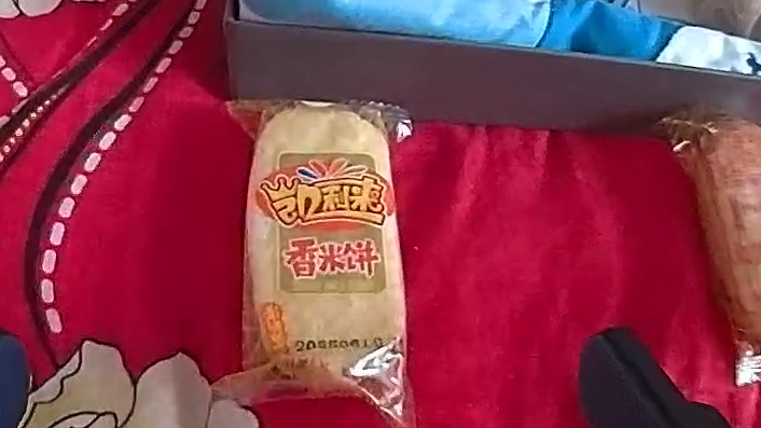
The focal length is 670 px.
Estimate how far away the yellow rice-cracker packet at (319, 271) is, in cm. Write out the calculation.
Physical size ~ 3.9 cm
Opposite edges: (245, 267), (402, 276)
Size in pixels = sqrt((402 - 245)**2 + (276 - 267)**2) = 157 px
Distance = focal length * physical size / size in pixels = 670 * 3.9 / 157 = 16.6 cm
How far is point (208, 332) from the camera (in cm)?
17.3
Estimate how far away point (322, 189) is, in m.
0.18
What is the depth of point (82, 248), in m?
0.18
